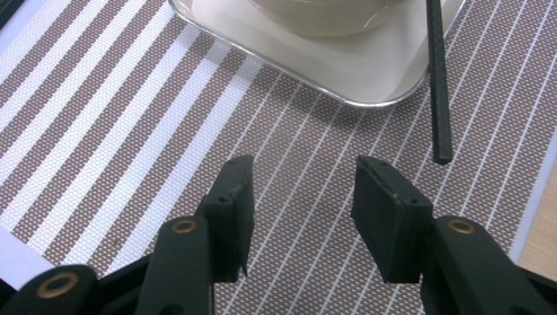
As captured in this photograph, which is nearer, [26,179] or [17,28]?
[26,179]

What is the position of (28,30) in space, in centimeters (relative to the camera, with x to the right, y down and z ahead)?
(-15.9, -8.1, 18.1)

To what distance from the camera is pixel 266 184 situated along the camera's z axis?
0.147 m

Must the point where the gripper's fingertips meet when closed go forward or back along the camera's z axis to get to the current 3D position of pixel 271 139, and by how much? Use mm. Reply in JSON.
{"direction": "forward", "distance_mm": 41}

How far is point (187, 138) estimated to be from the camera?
0.156 m

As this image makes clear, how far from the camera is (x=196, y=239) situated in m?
0.063

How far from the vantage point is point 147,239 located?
144 mm

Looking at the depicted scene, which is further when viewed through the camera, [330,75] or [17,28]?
[17,28]

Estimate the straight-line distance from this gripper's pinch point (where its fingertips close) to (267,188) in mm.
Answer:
39

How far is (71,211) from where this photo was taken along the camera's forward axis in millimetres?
150

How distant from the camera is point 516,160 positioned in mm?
145

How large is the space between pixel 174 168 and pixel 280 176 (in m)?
0.057

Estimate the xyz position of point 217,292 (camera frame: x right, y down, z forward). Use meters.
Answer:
(-0.029, 0.064, 0.136)

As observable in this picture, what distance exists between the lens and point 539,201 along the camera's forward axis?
0.141m

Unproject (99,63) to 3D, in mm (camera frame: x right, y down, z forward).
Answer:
(-108, -57, 172)

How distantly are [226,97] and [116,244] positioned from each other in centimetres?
9.6

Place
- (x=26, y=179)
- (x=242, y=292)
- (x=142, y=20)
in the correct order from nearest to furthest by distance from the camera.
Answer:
(x=242, y=292)
(x=26, y=179)
(x=142, y=20)

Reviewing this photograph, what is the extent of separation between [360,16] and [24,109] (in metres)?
0.195

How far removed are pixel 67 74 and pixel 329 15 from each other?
15.7 centimetres

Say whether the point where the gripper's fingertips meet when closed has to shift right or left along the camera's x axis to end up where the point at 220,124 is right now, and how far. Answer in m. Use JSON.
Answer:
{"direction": "left", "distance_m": 0.041}

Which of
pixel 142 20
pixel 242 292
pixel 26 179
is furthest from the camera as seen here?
pixel 142 20

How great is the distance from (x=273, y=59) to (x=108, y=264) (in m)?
0.139

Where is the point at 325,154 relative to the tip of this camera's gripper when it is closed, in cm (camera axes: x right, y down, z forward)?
(1.6, -0.8, 3.7)

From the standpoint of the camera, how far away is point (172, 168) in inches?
6.00

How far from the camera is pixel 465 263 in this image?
0.182ft

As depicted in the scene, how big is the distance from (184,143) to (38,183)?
0.083m
